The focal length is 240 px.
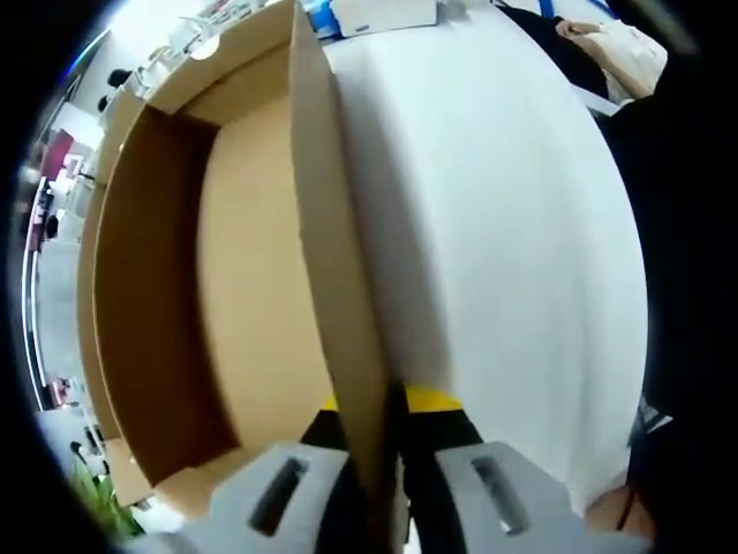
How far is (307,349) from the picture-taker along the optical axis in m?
0.130

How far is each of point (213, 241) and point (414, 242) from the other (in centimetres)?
14.4

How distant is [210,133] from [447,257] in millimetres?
244

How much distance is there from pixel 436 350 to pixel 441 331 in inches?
0.40

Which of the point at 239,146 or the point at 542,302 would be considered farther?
the point at 239,146

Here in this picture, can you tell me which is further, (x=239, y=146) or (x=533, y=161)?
(x=239, y=146)

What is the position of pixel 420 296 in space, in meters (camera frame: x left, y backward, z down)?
(-0.019, -0.127, 0.009)

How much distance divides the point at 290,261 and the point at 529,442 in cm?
19.0

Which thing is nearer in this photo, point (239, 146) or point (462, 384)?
point (462, 384)

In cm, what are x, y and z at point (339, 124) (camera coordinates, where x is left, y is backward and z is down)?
(3.1, -14.2, -10.7)

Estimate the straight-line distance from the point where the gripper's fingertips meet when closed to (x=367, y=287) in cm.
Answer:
4.7

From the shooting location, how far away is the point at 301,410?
0.128 m

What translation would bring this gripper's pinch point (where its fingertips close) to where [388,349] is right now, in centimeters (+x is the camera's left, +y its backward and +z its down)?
(-0.4, -0.3, -1.3)

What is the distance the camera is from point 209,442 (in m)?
0.117

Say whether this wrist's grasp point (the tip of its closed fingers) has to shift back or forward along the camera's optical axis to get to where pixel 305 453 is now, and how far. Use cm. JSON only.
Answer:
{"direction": "back", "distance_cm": 7.1}

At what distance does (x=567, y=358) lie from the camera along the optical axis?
0.111m

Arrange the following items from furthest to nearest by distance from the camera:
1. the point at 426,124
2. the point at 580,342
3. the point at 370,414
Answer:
1. the point at 426,124
2. the point at 580,342
3. the point at 370,414

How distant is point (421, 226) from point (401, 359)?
2.86 inches

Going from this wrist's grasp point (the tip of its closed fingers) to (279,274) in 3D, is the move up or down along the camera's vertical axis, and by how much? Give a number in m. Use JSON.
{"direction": "up", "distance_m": 0.054}

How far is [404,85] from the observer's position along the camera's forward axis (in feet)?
0.460

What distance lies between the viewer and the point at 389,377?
123 millimetres

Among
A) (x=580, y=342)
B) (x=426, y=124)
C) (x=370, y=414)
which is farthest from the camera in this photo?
(x=426, y=124)

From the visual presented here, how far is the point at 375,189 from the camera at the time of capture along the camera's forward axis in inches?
5.35

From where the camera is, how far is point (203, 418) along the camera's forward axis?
124 millimetres

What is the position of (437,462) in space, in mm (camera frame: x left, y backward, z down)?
(-14, -51, 50)

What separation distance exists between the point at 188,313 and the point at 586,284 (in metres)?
0.280

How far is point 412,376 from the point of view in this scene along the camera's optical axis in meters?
0.124
